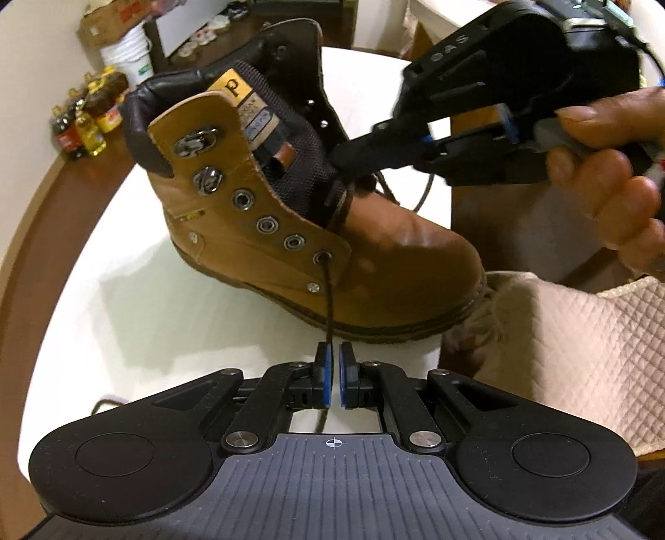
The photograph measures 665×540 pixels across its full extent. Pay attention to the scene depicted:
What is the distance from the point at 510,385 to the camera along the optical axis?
53.0 centimetres

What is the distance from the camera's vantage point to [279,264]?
0.19 metres

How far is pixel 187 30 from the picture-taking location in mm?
1452

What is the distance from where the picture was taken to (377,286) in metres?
0.21

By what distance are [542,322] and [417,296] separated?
1.556 feet

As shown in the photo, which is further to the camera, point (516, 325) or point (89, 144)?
point (89, 144)

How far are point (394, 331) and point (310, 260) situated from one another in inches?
3.27

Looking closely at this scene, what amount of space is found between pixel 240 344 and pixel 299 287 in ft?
0.29

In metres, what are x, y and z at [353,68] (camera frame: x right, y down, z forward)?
(0.032, -0.341, 0.431)

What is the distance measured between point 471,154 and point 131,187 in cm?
37.0

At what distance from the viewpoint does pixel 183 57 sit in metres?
1.47

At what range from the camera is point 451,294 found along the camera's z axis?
20.9 cm

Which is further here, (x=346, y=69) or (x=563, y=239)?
(x=563, y=239)

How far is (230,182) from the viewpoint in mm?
142

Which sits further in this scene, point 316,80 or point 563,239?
point 563,239

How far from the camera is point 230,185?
0.470 feet

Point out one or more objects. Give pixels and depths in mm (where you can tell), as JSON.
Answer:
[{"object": "boot", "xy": [374, 232], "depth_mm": 201}, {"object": "tabletop", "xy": [145, 312], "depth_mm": 255}, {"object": "lace", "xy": [328, 290]}]

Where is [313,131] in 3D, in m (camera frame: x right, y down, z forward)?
(-0.013, -0.089, 0.179)
